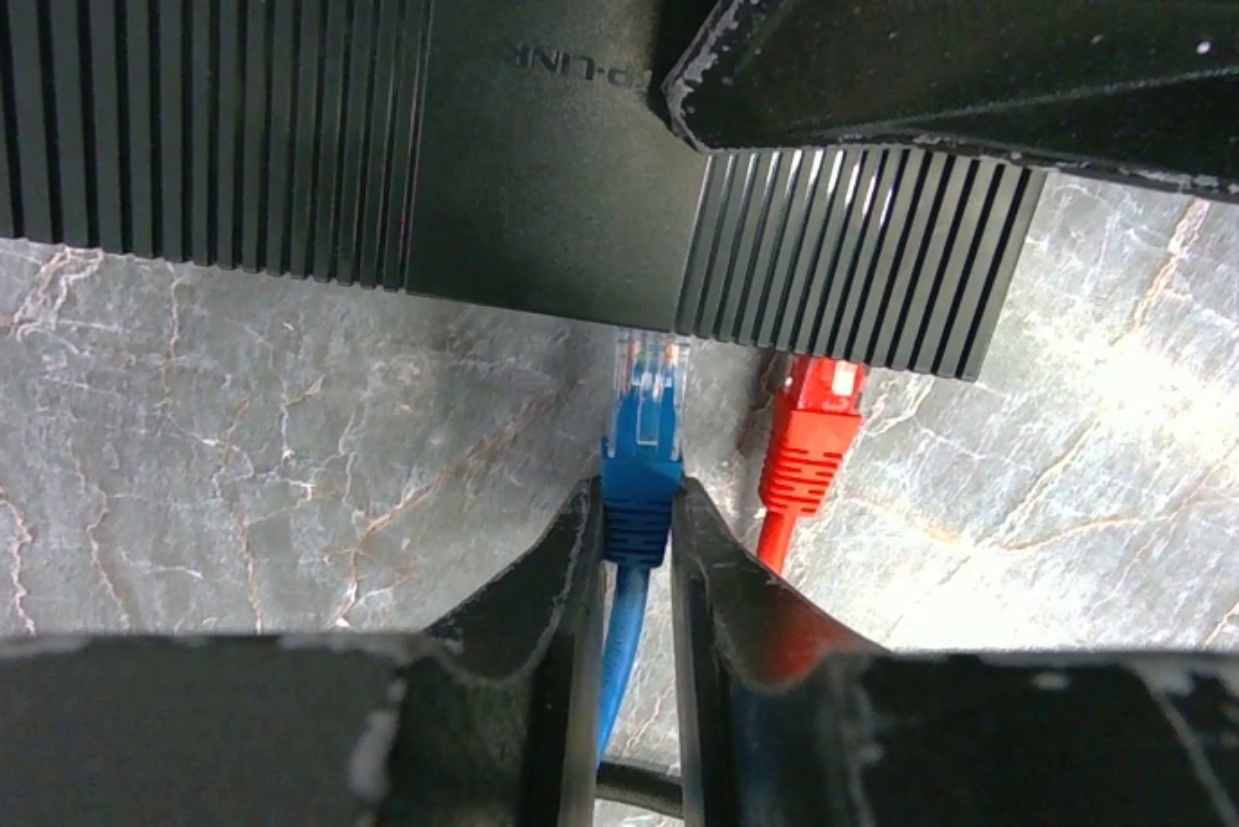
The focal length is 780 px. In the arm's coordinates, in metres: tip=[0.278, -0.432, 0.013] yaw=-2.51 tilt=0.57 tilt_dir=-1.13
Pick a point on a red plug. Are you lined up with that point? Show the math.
Red plug: at (816, 429)
Spot straight below the gripper: (639, 494)
Offset right in the image: about 0.030 m
Offset up in the image: about 0.017 m
Image right, in the arm's axes = (cos(yaw), sin(yaw)) = (cos(-2.51), sin(-2.51)) = (-0.807, -0.590)
Image up, in the arm's axes = (-sin(yaw), cos(yaw)) = (0.590, -0.807)
Move = offset right * image right + offset up * image up = 0.030 * (-0.807, -0.590) + 0.017 * (0.590, -0.807) = (-0.014, -0.031) m
New position = tip + move = (0.278, -0.432) + (-0.014, -0.031) = (0.264, -0.463) m
Distance to move = sqrt((-0.014)^2 + (-0.031)^2) = 0.034 m
Lined up (within 0.02 m)? 0.034 >= 0.02, so no
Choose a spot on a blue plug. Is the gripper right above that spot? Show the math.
Blue plug: at (645, 413)
Spot straight below the gripper: (639, 494)
Offset right in the image: about 0.000 m
Offset up in the image: about 0.020 m
Image right, in the arm's axes = (cos(yaw), sin(yaw)) = (cos(-2.51), sin(-2.51)) = (-0.807, -0.590)
Image up, in the arm's axes = (-sin(yaw), cos(yaw)) = (0.590, -0.807)
Move = offset right * image right + offset up * image up = 0.000 * (-0.807, -0.590) + 0.020 * (0.590, -0.807) = (0.012, -0.016) m
New position = tip + move = (0.278, -0.432) + (0.012, -0.016) = (0.290, -0.448) m
Distance to move = sqrt(0.012^2 + (-0.016)^2) = 0.02000 m
Lined up (within 0.02 m)? 0.02000 >= 0.02, so no
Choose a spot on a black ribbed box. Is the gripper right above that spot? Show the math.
Black ribbed box: at (539, 143)
Spot straight below the gripper: (639, 494)
Offset right in the image: about -0.016 m
Offset up in the image: about 0.064 m
Image right, in the arm's axes = (cos(yaw), sin(yaw)) = (cos(-2.51), sin(-2.51)) = (-0.807, -0.590)
Image up, in the arm's axes = (-sin(yaw), cos(yaw)) = (0.590, -0.807)
Move = offset right * image right + offset up * image up = -0.016 * (-0.807, -0.590) + 0.064 * (0.590, -0.807) = (0.051, -0.042) m
New position = tip + move = (0.278, -0.432) + (0.051, -0.042) = (0.329, -0.474) m
Distance to move = sqrt(0.051^2 + (-0.042)^2) = 0.066 m
Lined up (within 0.02 m)? 0.066 >= 0.02, so no
